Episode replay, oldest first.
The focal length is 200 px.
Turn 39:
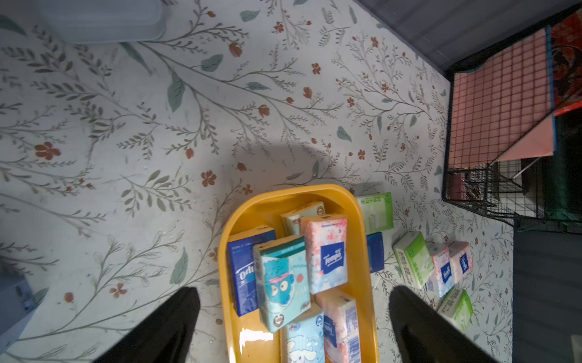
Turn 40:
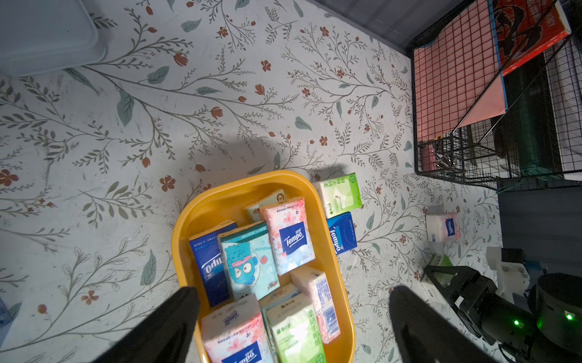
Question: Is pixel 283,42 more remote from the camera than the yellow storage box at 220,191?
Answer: Yes.

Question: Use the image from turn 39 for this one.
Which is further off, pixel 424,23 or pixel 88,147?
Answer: Pixel 424,23.

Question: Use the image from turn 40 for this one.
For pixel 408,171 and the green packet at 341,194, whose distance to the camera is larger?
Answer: Pixel 408,171.

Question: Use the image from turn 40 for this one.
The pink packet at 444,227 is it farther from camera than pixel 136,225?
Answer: Yes.

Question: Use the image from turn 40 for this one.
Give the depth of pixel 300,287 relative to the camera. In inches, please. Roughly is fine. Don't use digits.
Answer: Ten inches.

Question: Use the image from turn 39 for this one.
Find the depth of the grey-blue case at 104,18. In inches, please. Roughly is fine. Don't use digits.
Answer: Seven inches.

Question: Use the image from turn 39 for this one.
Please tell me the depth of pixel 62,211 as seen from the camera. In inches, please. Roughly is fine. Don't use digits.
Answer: Seven inches.

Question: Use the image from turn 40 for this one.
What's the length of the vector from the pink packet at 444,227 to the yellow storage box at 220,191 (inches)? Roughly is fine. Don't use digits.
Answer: Seventeen inches.

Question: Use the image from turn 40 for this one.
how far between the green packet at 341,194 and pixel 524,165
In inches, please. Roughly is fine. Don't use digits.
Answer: Eighteen inches.

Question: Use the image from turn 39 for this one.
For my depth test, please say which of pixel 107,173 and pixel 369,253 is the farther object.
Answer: Pixel 369,253.

